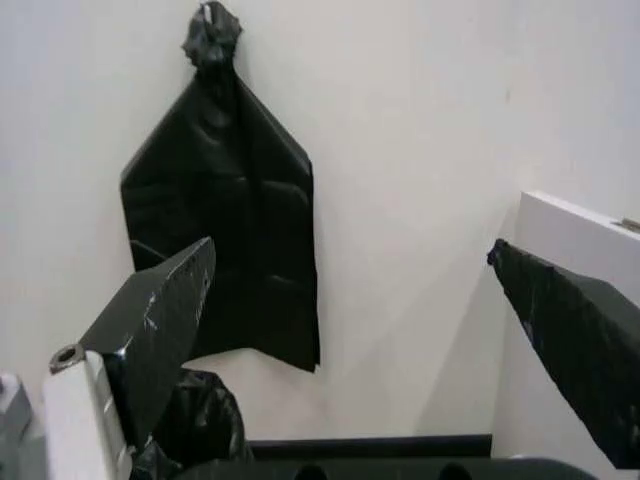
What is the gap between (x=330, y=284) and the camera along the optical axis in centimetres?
56.3

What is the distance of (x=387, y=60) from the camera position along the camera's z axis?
0.48 metres

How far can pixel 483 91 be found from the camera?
48.9 cm

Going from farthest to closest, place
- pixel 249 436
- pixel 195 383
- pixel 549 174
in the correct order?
pixel 249 436 → pixel 549 174 → pixel 195 383

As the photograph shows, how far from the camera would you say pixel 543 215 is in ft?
1.51

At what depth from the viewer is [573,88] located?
0.49 m

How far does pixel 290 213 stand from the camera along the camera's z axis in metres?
0.48

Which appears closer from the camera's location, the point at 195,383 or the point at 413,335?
the point at 195,383

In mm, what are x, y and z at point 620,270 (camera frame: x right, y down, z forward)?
(319, 21, 330)

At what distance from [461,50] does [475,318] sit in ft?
1.10

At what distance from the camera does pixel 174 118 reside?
48.3cm

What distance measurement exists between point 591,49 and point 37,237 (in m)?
0.91

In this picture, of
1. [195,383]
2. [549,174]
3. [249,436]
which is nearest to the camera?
[195,383]

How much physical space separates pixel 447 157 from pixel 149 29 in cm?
47.5

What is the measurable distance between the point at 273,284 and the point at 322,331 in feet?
0.40

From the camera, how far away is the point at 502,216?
0.53 m

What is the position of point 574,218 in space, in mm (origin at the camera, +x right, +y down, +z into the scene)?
(326, -23, 397)

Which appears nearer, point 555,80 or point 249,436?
point 555,80

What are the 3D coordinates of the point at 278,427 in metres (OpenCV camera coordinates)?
(-0.068, 0.268, 0.628)

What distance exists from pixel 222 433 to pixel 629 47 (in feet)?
2.31

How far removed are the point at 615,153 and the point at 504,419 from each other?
1.238 feet

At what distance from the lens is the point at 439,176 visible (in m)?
0.52
